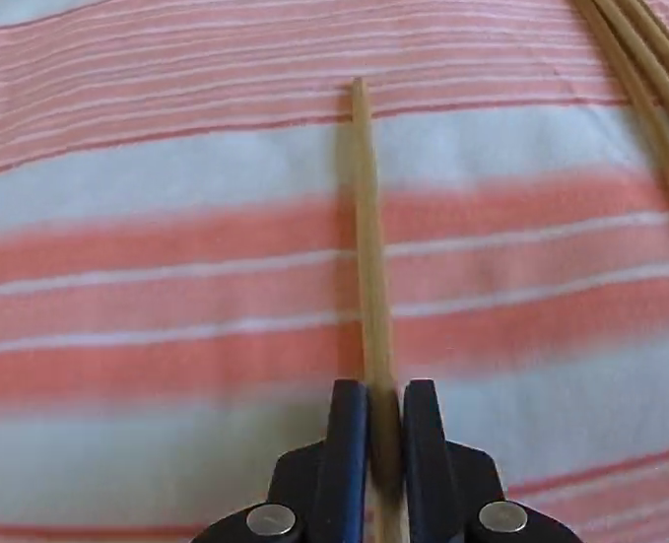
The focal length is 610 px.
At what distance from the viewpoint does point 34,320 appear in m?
0.14

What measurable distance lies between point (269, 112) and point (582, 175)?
0.09 metres

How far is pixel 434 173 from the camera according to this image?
0.16 metres

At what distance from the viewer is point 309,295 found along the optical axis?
0.471 ft

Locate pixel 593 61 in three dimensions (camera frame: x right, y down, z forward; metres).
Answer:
(0.088, -0.072, 0.186)

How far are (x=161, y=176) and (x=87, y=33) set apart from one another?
0.08 m

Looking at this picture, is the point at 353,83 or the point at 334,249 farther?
the point at 353,83

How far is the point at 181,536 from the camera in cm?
11.5

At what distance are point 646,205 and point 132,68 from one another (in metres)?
0.17

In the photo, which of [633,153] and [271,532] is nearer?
[271,532]

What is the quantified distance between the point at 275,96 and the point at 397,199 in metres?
0.05

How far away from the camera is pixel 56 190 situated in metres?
0.16

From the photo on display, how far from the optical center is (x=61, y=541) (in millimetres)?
113

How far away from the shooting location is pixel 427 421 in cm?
10.2

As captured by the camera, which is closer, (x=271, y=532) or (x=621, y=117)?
(x=271, y=532)

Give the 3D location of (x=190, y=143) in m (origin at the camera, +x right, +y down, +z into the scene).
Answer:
(-0.042, -0.036, 0.170)

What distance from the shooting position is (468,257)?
14.7cm
